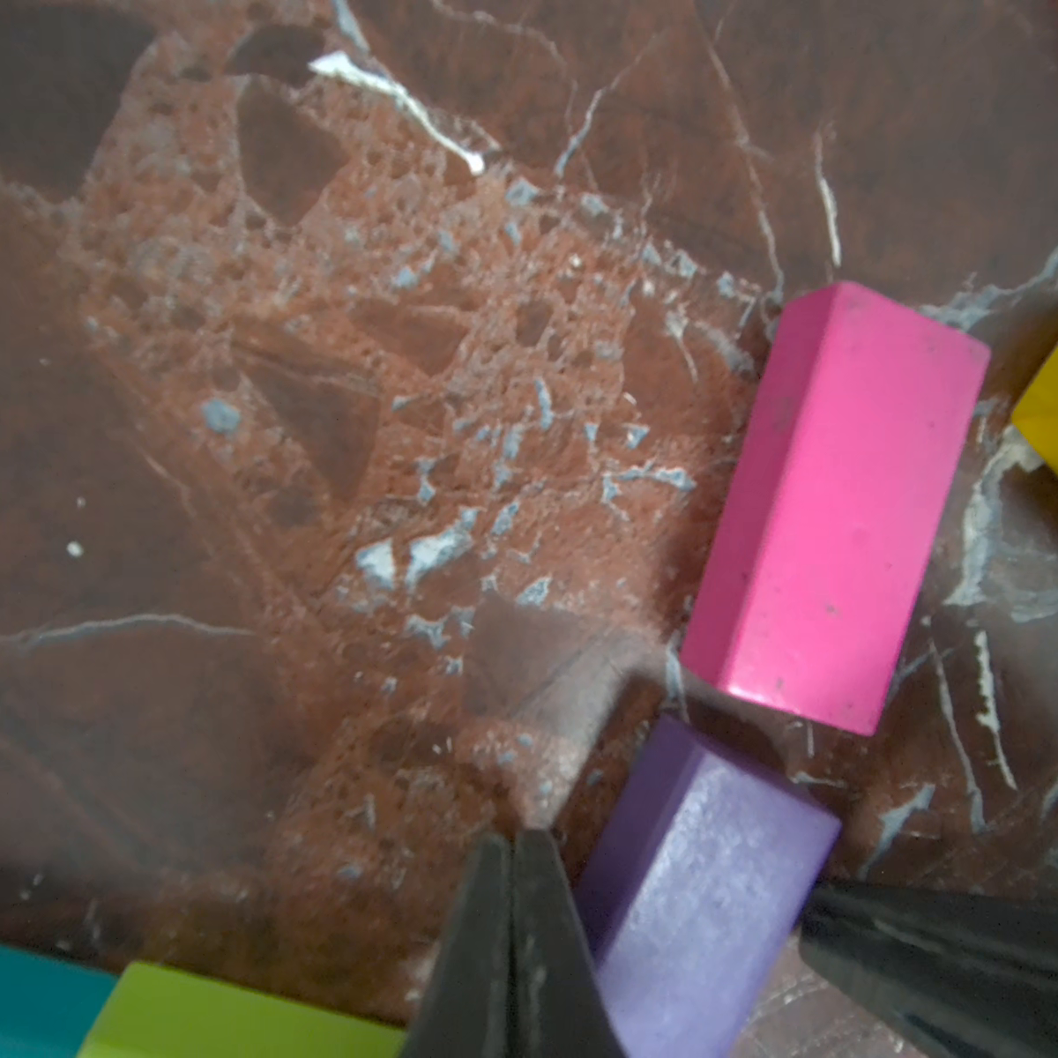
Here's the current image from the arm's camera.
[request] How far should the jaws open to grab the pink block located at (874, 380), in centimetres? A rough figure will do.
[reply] 3cm
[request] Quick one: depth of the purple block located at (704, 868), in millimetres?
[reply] 90mm
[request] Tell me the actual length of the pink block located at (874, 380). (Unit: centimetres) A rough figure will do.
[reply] 6cm
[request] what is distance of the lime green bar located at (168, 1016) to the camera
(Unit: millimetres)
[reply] 84mm
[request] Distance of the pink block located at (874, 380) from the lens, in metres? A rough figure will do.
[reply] 0.09m
